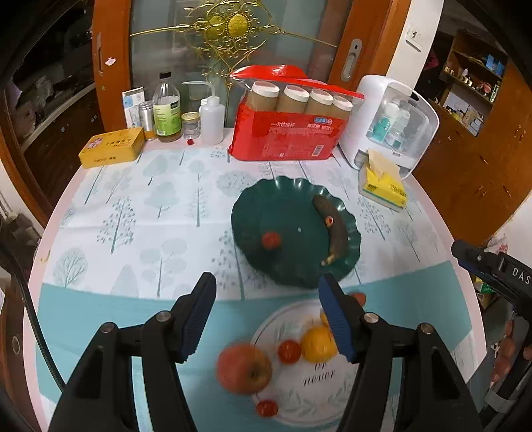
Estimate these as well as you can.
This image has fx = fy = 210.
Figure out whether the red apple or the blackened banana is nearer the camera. the red apple
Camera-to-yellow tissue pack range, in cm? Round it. 45 cm
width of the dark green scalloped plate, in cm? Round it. 24 cm
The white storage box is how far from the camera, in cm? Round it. 49 cm
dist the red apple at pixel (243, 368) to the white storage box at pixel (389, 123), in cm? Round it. 69 cm
